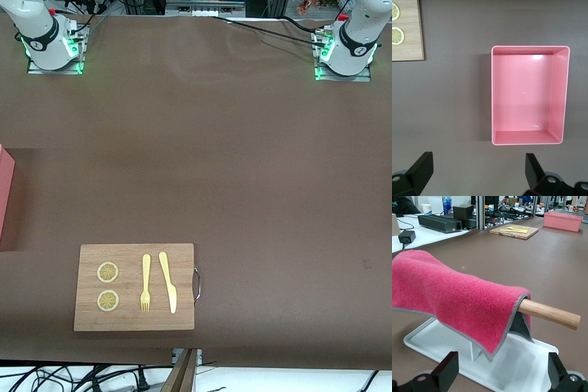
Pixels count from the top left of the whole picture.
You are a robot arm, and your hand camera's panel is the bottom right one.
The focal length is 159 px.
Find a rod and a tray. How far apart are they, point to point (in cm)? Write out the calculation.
Rod: at (549, 313), depth ≈ 15.2 cm
Tray: at (516, 368), depth ≈ 23.9 cm
Gap in the image plane ≈ 9.7 cm
Depth gap = 23.9 − 15.2 = 8.7 cm
Total distance = √(gap in the image plane² + depth gap²) = √(9.7² + 8.7²) = 13.0 cm
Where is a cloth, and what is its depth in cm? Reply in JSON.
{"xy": [451, 298], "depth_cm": 18.0}
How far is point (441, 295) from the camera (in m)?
0.184
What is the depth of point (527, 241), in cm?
91.5
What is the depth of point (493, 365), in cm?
24.0
